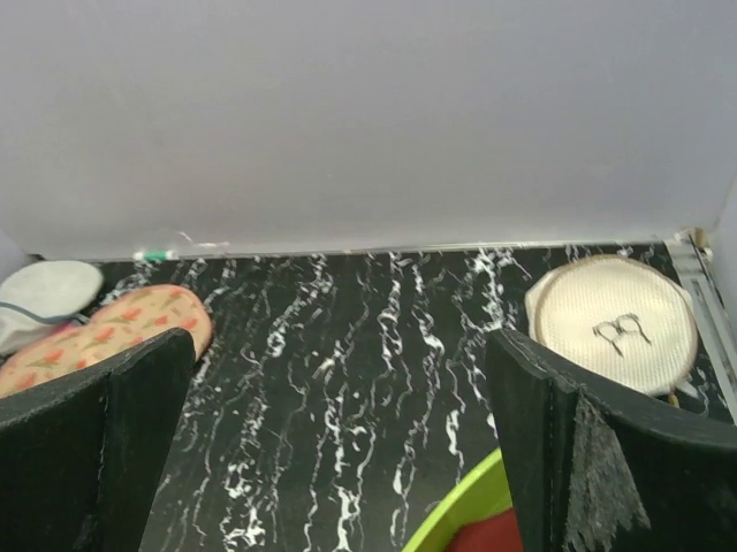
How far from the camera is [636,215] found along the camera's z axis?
702 mm

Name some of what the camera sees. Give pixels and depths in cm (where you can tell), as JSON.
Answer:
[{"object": "glasses", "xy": [612, 324]}, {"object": "green basket", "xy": [458, 506], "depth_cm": 43.1}]

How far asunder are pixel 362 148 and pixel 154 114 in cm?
30.1

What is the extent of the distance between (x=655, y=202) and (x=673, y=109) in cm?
13.8

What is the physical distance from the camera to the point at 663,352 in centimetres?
50.3

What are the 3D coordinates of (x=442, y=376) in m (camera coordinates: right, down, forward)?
(0.091, 0.123, 0.611)

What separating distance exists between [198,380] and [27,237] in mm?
547

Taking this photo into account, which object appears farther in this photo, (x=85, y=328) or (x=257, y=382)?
(x=85, y=328)

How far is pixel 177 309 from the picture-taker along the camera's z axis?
2.377ft

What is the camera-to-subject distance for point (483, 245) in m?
0.760

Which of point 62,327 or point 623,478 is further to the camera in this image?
point 62,327

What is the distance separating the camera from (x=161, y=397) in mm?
124

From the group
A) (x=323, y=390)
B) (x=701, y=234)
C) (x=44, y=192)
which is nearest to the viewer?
(x=323, y=390)

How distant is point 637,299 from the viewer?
535 millimetres

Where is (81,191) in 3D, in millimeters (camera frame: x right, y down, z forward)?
(-486, -143, 836)

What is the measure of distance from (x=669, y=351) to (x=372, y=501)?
342 millimetres

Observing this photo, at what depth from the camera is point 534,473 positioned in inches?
4.26

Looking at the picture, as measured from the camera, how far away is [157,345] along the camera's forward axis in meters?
0.123
